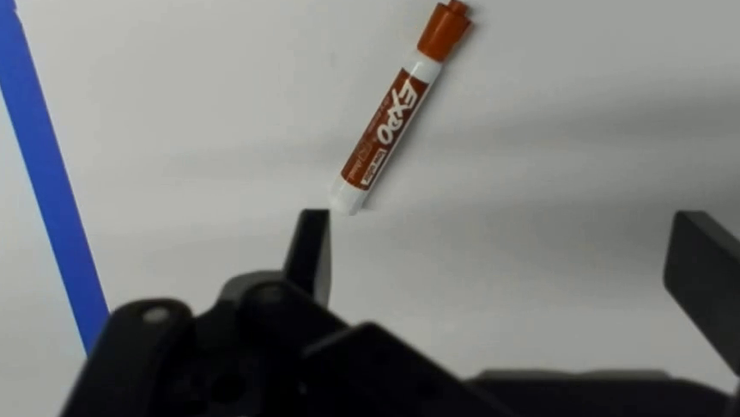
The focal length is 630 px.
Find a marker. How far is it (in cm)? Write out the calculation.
Position in the image: (450, 23)
Opposite edges: (336, 211), (461, 2)
Span in pixels = √((461 - 336)² + (211 - 2)²) = 244 px
Actual span ≈ 12.5 cm
Depth = focal length · actual span / span in pixels = 630 · 12.5 / 244 = 32.3 cm
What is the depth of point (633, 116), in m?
0.31
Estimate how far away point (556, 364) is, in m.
0.37
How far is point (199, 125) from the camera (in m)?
0.34
